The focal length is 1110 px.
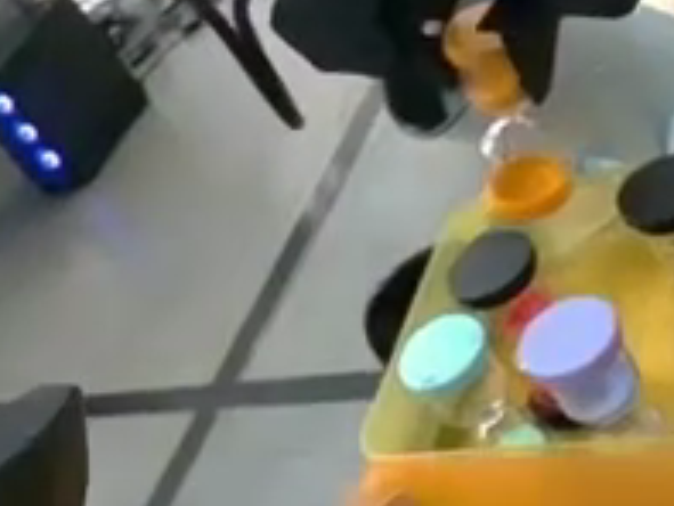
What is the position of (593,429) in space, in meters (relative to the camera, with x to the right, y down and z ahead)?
(0.110, 0.076, 0.478)

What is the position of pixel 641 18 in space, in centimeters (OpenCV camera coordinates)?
(16.1, -12.4, 59.0)

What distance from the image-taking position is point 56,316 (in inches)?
121.88

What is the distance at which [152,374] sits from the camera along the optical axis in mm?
2584

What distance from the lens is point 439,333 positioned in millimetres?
517

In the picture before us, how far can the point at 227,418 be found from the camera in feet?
7.492

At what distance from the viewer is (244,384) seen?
2.338 m

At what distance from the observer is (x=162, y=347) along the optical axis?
8.695ft

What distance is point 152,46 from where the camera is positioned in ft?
13.923

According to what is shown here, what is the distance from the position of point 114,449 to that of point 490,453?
6.751 feet

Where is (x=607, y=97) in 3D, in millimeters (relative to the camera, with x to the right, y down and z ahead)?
(140, -81, 581)

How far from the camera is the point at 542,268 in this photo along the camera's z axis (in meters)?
0.599

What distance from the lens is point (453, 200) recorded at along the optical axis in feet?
7.947
